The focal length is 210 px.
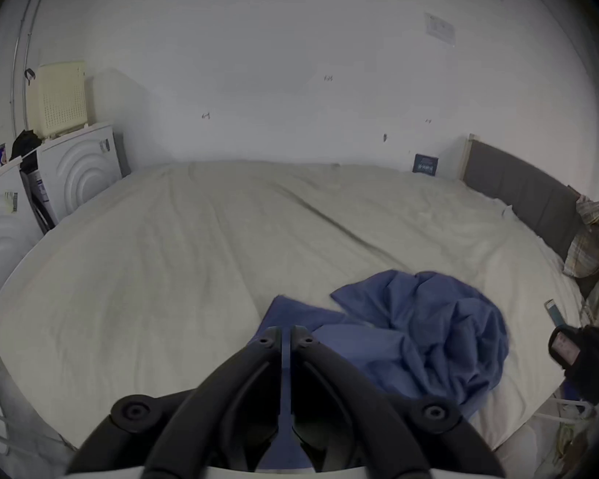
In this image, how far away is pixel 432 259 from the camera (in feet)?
1.382

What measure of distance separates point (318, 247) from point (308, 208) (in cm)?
16.8

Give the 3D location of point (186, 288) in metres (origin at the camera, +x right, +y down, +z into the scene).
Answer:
(-0.191, 0.084, 0.314)

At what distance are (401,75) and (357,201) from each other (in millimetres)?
863

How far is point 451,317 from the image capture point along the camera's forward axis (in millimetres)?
233

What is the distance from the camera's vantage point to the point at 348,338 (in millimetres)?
222

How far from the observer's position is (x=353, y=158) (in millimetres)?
1081

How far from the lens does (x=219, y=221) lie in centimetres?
48.7

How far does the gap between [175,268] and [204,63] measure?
1081 mm

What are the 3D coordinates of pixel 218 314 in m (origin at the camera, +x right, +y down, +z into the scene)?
(-0.120, 0.114, 0.285)

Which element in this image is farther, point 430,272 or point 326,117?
point 326,117

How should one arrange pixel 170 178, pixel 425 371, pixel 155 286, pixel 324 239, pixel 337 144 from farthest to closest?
1. pixel 337 144
2. pixel 170 178
3. pixel 324 239
4. pixel 155 286
5. pixel 425 371

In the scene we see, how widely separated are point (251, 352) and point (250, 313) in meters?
0.224

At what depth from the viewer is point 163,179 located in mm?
745

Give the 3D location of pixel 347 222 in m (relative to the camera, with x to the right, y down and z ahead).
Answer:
(0.122, -0.043, 0.519)

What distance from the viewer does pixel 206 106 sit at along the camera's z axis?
2.905ft

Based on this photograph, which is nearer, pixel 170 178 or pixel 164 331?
pixel 164 331

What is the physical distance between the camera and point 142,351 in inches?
8.29

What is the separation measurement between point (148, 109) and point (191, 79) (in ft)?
1.070

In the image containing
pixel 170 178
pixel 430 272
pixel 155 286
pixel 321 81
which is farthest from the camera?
pixel 321 81

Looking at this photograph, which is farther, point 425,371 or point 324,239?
point 324,239

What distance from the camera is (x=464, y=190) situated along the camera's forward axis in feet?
2.853

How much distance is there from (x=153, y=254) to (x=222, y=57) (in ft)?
3.388
